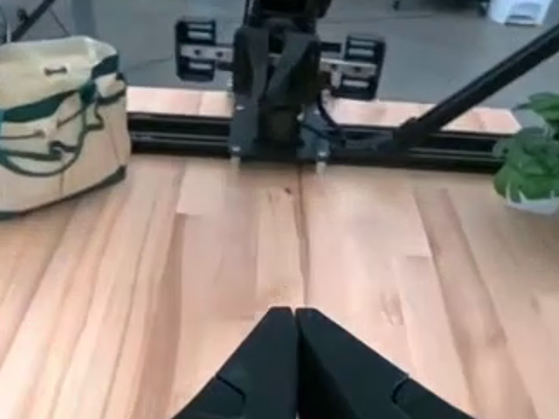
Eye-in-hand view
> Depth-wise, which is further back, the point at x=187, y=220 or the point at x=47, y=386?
The point at x=187, y=220.
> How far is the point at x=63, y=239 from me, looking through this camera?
57.7 cm.
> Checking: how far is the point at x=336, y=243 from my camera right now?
61.1 cm.
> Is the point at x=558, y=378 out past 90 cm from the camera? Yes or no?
No.
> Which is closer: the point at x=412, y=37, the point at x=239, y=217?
The point at x=239, y=217.
